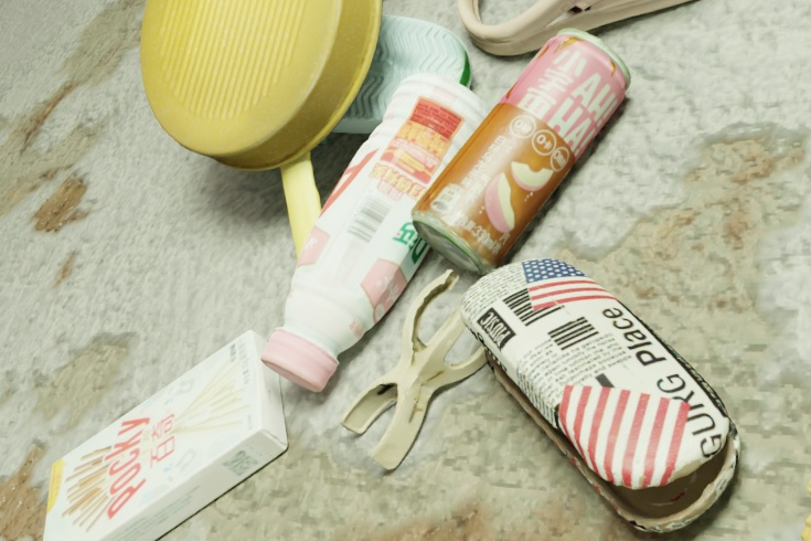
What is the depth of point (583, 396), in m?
0.410
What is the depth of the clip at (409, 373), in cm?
52.0
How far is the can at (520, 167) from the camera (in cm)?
58.4
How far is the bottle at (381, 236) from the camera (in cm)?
60.5
